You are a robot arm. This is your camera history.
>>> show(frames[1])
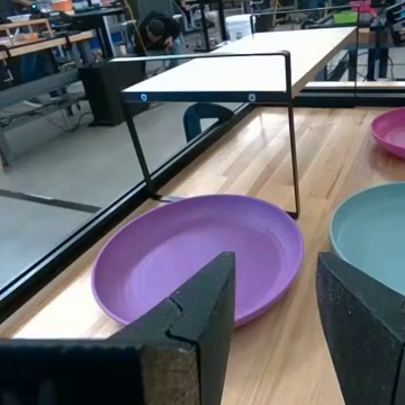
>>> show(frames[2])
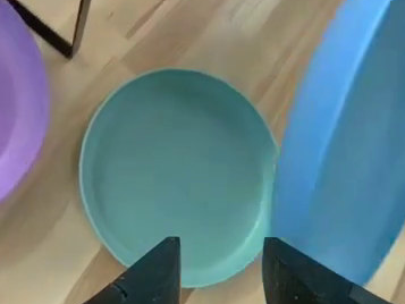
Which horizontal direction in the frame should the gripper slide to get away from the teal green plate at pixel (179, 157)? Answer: Right
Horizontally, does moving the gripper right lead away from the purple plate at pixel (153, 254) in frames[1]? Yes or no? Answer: Yes
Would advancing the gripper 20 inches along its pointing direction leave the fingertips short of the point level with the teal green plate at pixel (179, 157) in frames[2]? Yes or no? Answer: No
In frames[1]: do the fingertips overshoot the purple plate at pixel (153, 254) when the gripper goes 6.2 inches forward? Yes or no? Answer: No
